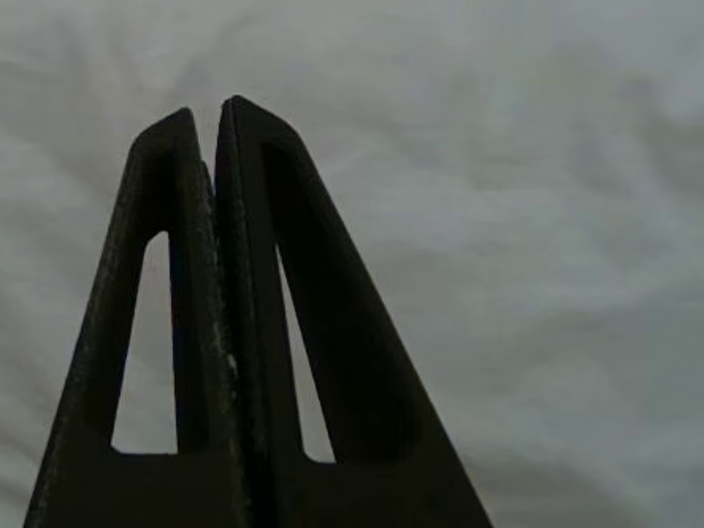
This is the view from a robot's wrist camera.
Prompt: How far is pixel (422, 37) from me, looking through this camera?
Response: 47.8 centimeters

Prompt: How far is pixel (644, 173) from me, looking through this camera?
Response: 48.4 centimeters

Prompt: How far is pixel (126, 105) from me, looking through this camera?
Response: 45.7 centimeters

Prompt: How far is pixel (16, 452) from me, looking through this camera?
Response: 49.6 centimeters

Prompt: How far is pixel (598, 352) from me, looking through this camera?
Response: 48.8 centimeters

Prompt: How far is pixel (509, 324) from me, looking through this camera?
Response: 48.2 centimeters

